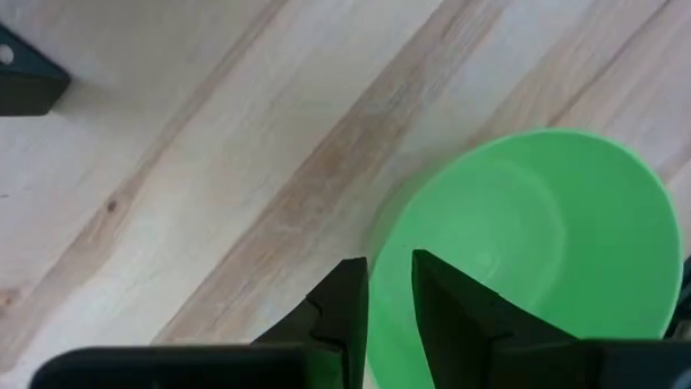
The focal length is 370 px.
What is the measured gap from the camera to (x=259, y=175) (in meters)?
0.15

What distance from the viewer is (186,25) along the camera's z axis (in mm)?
133

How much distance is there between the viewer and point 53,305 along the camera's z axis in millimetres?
145

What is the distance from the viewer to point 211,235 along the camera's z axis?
0.15m

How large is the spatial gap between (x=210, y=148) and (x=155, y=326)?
3.09 inches

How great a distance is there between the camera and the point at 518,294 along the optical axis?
0.578ft

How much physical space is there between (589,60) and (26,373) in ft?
0.91

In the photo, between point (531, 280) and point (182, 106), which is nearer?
point (182, 106)

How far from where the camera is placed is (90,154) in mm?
136

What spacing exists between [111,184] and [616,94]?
8.65 inches

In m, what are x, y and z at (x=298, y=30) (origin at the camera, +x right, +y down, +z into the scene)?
(-0.018, -0.062, 0.140)

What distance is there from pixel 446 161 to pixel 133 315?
14.7 centimetres

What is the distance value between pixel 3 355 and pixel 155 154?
10.1 cm

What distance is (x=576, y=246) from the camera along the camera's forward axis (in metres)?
0.17

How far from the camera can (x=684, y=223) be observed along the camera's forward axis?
0.634ft

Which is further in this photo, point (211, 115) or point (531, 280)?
point (531, 280)

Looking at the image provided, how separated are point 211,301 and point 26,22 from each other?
0.389 feet

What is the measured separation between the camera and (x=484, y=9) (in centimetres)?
15.0

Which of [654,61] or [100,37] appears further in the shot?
[654,61]

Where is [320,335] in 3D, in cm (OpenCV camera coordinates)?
(-0.4, 2.3, 6.0)

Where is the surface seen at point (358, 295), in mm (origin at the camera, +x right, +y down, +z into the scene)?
(3, 21, 76)
